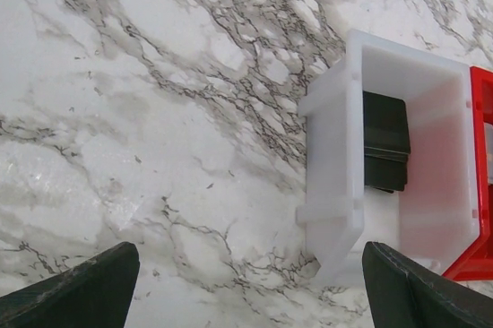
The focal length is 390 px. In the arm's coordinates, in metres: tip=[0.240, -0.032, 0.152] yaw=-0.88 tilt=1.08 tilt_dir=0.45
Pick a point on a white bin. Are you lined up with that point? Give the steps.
White bin: at (421, 220)
Going straight down, the gripper lands at: (178, 257)
Offset right in the picture ≈ 0.204 m
Offset up in the picture ≈ 0.032 m
Picture right, in the arm's axes = (cos(yaw), sin(yaw)) = (cos(-0.88), sin(-0.88)) = (0.637, -0.771)
Picture up, in the arm's axes = (-sin(yaw), cos(yaw)) = (0.771, 0.637)
Move = offset right · picture right + offset up · picture up = 0.204 · (0.637, -0.771) + 0.032 · (0.771, 0.637) = (0.155, -0.137) m
Goal = tip + move = (0.240, -0.032) + (0.155, -0.137) = (0.395, -0.169) m
Length of the move = √(0.155² + (-0.137)²) = 0.207 m
Lined up (within 0.02 m)? 0.207 ≥ 0.02, so no
